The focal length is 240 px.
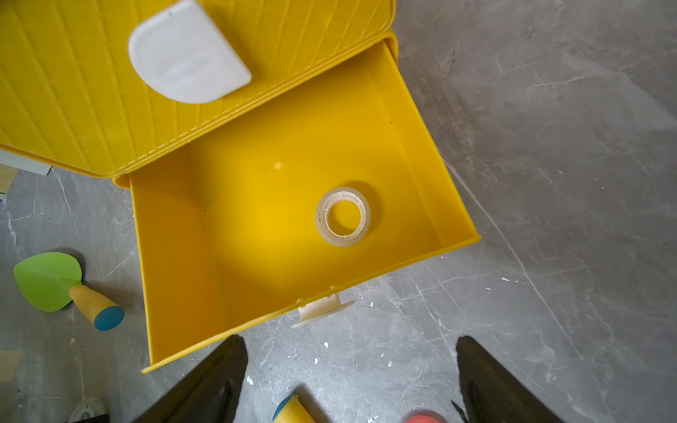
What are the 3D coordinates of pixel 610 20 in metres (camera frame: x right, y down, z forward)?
(0.287, -0.195, 0.257)

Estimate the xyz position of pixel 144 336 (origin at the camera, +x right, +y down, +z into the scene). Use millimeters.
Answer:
(-240, 137, 282)

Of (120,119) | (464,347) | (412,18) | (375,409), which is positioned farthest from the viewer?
(412,18)

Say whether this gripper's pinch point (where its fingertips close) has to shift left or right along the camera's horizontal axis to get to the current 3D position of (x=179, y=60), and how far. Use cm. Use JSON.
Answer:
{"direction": "left", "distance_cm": 6.6}

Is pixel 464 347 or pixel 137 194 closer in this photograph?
pixel 464 347

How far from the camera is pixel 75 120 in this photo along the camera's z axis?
0.353 ft

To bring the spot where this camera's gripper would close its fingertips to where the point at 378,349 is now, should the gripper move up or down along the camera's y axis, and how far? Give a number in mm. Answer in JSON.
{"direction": "down", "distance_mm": 73}

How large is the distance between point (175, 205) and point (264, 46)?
136mm

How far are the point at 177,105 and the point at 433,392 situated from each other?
0.275 metres

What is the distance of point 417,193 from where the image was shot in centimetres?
17.7

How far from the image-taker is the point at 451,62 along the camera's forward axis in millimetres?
282

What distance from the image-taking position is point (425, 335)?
225 millimetres

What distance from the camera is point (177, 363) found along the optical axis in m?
0.267

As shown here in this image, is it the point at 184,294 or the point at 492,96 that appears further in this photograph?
the point at 492,96

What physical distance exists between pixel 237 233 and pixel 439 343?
8.01 inches

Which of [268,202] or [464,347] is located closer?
[464,347]

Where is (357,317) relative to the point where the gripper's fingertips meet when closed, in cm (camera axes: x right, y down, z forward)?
(1.1, 4.8, 14.5)

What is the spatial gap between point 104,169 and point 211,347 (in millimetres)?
206

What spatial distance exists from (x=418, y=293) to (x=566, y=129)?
0.708 feet

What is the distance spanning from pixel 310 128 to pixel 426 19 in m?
0.230

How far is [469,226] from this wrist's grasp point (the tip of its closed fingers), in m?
0.075

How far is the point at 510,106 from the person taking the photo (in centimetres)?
25.7

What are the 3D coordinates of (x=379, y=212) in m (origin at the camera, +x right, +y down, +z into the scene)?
(0.025, 0.000, 0.180)

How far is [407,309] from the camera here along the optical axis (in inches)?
9.17

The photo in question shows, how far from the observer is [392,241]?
17.3 cm

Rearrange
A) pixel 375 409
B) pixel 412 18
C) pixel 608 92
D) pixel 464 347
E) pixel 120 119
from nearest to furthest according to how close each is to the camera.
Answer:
pixel 464 347 → pixel 120 119 → pixel 375 409 → pixel 608 92 → pixel 412 18

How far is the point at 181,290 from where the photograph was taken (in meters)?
0.160
